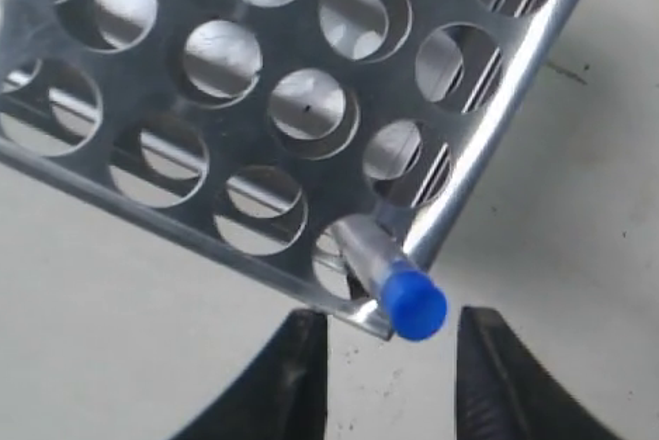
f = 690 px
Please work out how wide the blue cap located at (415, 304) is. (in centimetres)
1.4
